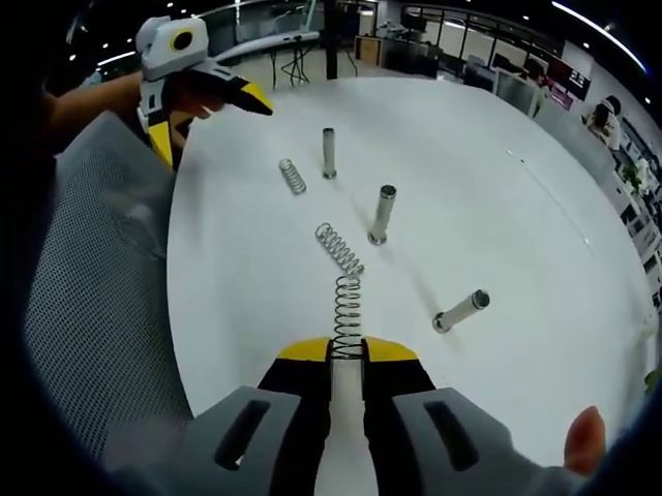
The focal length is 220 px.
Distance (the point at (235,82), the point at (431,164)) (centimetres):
26.5
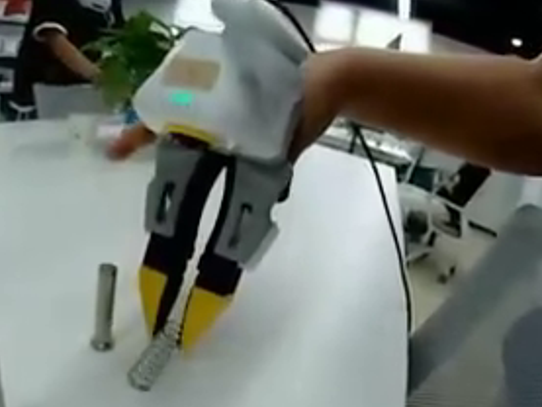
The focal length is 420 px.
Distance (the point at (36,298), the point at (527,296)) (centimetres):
37.5
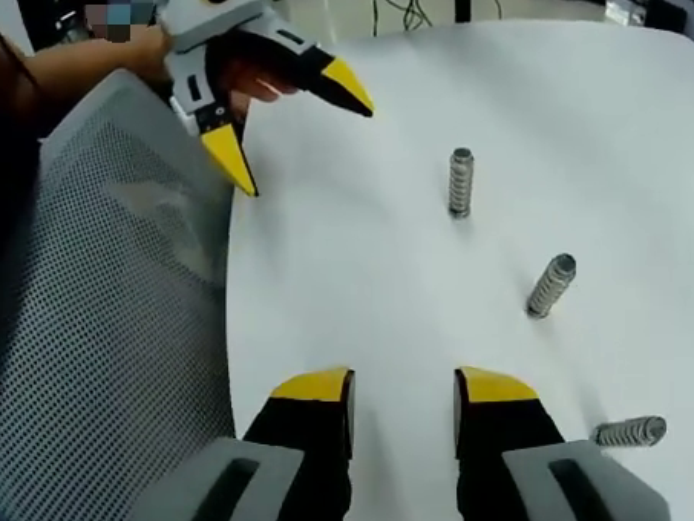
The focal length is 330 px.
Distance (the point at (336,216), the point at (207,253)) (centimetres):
13.8
